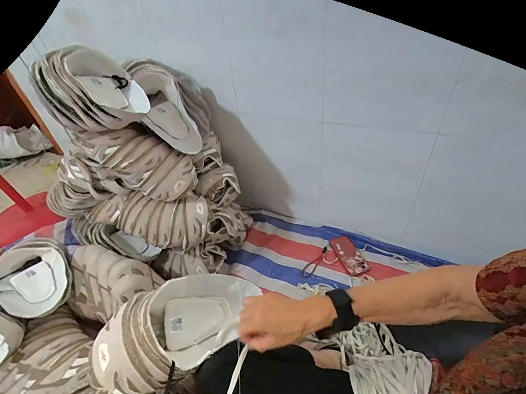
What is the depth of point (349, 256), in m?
0.926
